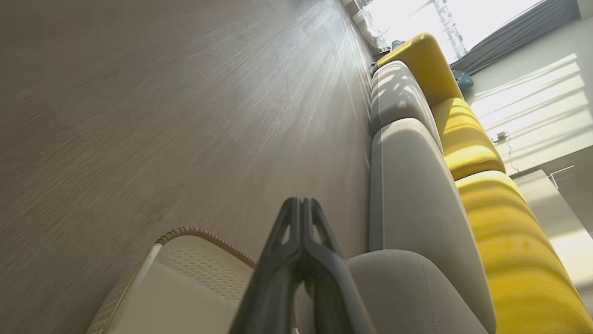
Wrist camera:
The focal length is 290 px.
the spot at <526, 292> to the spot at <419, 99> dist (mm):
1393
the spot at <466, 175> to the spot at <422, 301> dist (mm):
1605
the spot at <410, 218> to the spot at <118, 258> dist (mm):
952
nearer to lens (the spot at <410, 218> / the spot at <422, 301>):
spot at <422, 301>
farther from viewpoint the spot at <118, 258> vs the spot at <419, 99>:
spot at <419, 99>
the spot at <48, 108> range from camera (mm):
489
the spot at <466, 175> range from camera (mm):
1916
